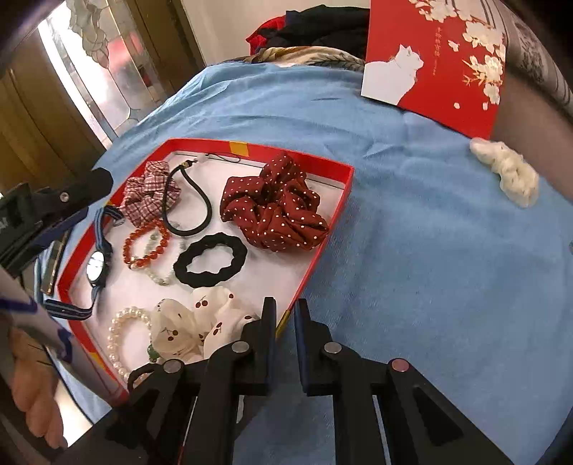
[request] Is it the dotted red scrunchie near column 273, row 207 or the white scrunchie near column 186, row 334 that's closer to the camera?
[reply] the white scrunchie
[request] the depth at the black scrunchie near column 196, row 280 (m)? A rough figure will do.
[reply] 0.16 meters
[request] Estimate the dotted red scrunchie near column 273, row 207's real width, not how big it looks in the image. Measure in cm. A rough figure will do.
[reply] 6 centimeters
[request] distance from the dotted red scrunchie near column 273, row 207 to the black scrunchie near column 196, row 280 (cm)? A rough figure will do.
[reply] 8 centimeters
